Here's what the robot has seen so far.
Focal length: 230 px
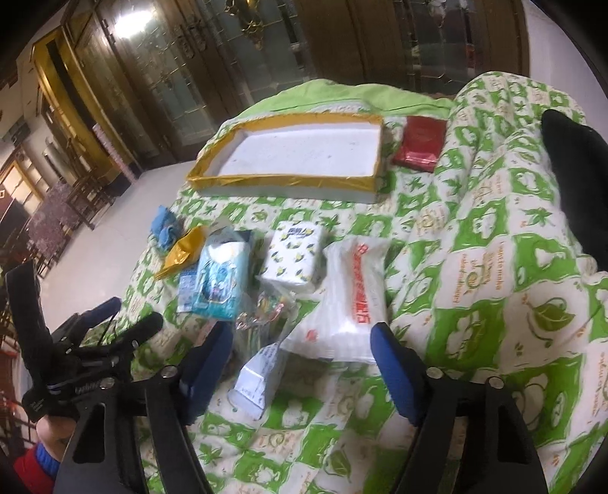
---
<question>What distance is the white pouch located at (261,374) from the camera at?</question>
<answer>It's roughly 15.5 cm from the lens.</answer>
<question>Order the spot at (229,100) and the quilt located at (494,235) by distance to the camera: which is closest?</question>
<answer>Looks like the quilt located at (494,235).</answer>
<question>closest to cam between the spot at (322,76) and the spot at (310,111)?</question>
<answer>The nearer one is the spot at (310,111).</answer>
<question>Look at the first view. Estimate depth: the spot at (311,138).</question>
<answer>37.0 cm.</answer>
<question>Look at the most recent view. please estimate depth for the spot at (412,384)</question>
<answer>6.7 cm.</answer>
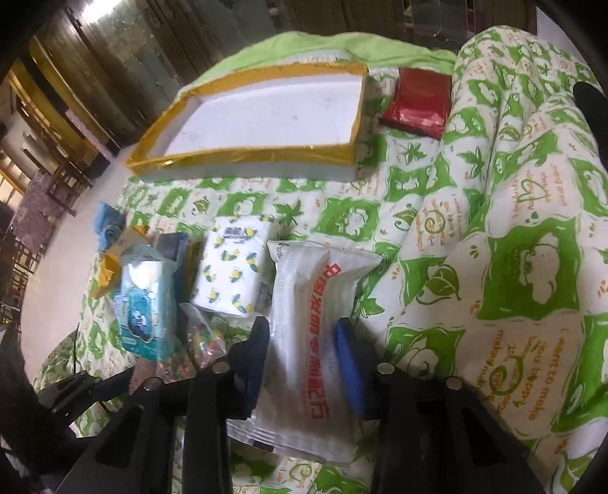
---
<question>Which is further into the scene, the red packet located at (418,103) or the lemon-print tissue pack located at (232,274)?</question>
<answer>The red packet is deeper.</answer>
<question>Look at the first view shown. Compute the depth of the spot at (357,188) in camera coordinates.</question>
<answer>The camera is 25.0 cm from the spot at (357,188).</answer>
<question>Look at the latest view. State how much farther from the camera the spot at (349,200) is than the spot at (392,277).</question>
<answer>That's about 5.9 cm.</answer>
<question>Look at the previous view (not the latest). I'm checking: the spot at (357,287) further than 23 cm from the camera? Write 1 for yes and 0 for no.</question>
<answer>0</answer>
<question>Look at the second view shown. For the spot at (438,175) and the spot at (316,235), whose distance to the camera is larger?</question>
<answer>The spot at (316,235), I'd say.</answer>
